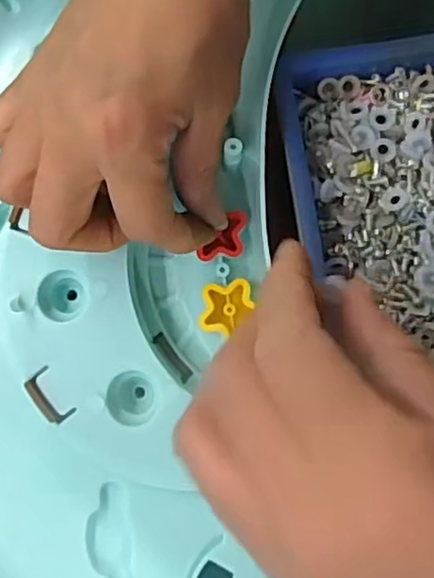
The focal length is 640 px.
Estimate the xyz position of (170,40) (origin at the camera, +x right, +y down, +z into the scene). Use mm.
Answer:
(-15, -79, 194)

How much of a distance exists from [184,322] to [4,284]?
0.08m

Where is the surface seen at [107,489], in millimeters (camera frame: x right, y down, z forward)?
(-44, 77, 271)

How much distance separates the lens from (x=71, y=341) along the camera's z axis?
0.882 ft

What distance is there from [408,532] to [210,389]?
0.206 ft

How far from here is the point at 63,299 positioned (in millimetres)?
286

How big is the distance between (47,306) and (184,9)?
0.14m

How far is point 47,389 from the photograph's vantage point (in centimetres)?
26.7

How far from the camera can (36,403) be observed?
0.27 m

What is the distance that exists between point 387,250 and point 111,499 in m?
0.15

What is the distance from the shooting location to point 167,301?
0.29 m

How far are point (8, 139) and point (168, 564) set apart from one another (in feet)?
0.57

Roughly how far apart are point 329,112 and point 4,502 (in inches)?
8.08

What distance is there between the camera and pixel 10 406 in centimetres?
26.9

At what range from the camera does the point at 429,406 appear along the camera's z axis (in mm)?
190

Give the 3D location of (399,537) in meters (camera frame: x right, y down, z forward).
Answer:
(0.038, 0.052, 0.156)

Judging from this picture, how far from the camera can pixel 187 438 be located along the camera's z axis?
0.653 feet

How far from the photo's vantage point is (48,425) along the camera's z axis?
0.877ft
